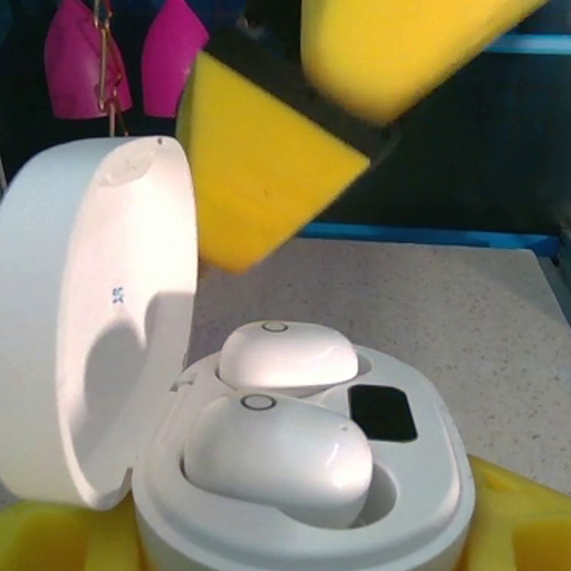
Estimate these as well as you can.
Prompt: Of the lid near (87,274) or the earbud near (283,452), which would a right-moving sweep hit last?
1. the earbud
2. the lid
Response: 1

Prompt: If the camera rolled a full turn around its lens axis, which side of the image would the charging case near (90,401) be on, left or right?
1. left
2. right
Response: 1

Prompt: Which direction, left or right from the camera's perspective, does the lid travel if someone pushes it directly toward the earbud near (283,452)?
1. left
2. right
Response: 2

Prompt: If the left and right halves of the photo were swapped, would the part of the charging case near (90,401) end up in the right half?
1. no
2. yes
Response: 2

